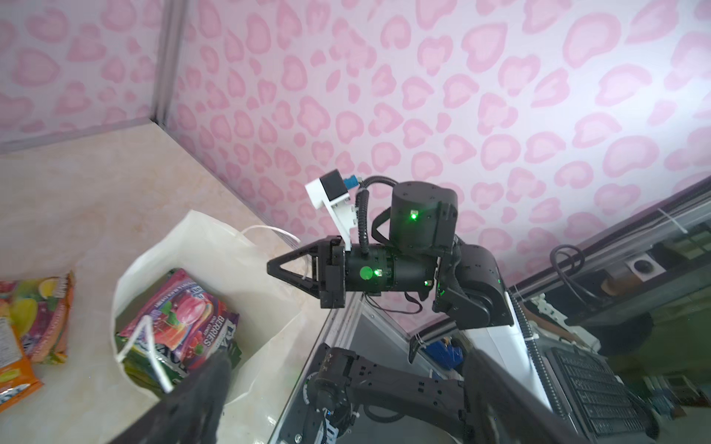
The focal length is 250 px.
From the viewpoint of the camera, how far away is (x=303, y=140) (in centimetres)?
65.2

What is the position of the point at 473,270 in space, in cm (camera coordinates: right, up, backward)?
(13.8, -5.0, -27.0)

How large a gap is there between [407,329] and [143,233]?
77.4 centimetres

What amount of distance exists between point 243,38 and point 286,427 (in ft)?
2.588

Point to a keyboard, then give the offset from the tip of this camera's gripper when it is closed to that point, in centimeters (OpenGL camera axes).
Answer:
(600, 387), offset (50.5, -25.5, -39.6)

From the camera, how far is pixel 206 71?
2.114ft

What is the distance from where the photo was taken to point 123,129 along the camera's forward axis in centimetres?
64.9

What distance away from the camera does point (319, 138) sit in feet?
2.085

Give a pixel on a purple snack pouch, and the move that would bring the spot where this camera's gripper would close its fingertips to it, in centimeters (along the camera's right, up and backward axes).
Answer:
(184, 315), offset (-23.7, -7.8, -27.1)

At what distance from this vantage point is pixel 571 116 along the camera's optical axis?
0.451m

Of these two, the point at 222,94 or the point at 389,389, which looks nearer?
the point at 389,389

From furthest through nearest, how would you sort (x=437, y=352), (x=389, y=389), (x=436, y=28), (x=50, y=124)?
1. (x=437, y=352)
2. (x=50, y=124)
3. (x=436, y=28)
4. (x=389, y=389)

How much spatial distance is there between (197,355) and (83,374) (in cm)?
19.0

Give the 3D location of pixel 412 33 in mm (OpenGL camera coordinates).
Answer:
(127, 336, -475)

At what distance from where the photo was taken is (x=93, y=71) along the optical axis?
0.535m

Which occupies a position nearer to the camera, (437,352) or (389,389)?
(389,389)

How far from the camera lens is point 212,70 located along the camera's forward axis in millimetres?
639

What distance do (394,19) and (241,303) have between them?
0.569 metres

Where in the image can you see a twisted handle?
[297,239]

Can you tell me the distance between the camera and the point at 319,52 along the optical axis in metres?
0.542
